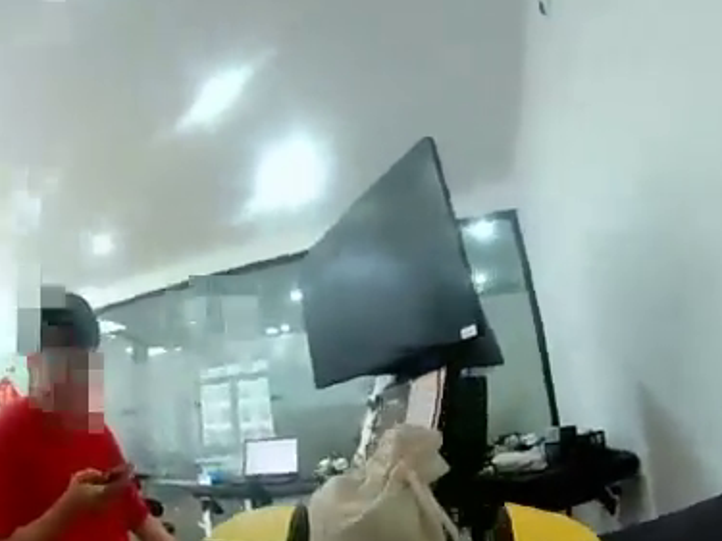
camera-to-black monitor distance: 0.8 m
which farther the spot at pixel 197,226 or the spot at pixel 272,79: the spot at pixel 197,226
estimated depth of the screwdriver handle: no screwdriver handle in view
